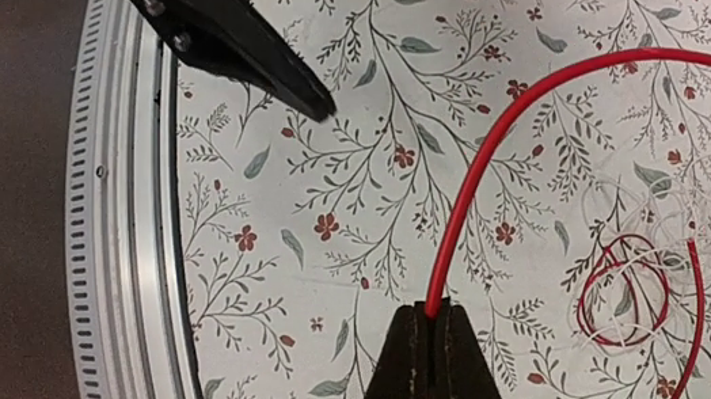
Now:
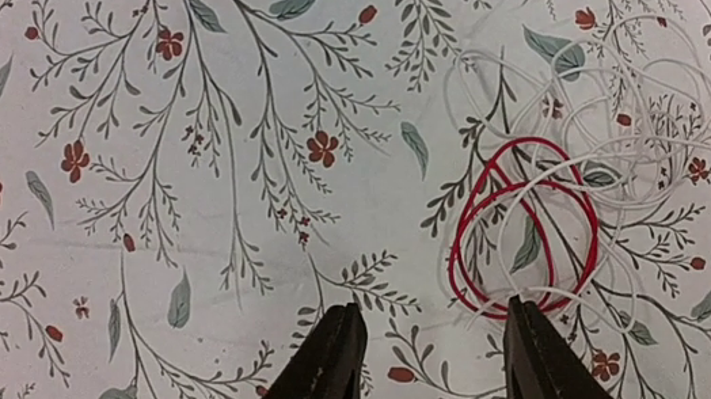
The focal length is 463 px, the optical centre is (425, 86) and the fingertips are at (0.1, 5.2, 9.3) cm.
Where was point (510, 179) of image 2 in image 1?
[617, 258]
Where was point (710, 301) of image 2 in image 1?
out of view
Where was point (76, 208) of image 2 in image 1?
[324, 257]
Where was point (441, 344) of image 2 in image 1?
[563, 360]
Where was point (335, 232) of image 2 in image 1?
[508, 285]
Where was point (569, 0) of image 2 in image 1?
[664, 144]
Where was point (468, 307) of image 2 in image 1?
[583, 337]
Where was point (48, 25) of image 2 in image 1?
[302, 129]
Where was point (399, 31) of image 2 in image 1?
[557, 163]
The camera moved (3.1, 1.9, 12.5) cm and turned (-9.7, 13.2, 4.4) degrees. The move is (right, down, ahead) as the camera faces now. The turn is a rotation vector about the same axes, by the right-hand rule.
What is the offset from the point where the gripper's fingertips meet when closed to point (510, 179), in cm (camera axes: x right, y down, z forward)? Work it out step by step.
Match in image 1: (617, 258)
Lens distortion: too large to triangulate
Estimated depth ≈ 19.3 cm
Right of the camera = (x - centre x) · depth / focal length = (510 - 425) · 19.3 / 463 = 3.5 cm
Down from the camera = (y - centre y) · depth / focal length = (179 - 86) · 19.3 / 463 = 3.9 cm
From the fingertips = (right, down, depth) - fingertips = (3.5, 3.9, 19.3) - (0.1, 5.2, 9.3) = (3.4, -1.3, 10.0) cm
Would the fingertips close on that exact spot? no
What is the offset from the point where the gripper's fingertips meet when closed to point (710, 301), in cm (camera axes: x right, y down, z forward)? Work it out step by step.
Match in image 1: out of view, so can't triangulate
Estimated depth ≈ 18.7 cm
Right of the camera ≈ 14.5 cm
Down from the camera ≈ 11.0 cm
From the fingertips = (right, down, depth) - fingertips = (14.5, 11.0, 18.7) - (0.1, 5.2, 9.3) = (14.4, 5.8, 9.4) cm
Would the fingertips close on that exact spot? no
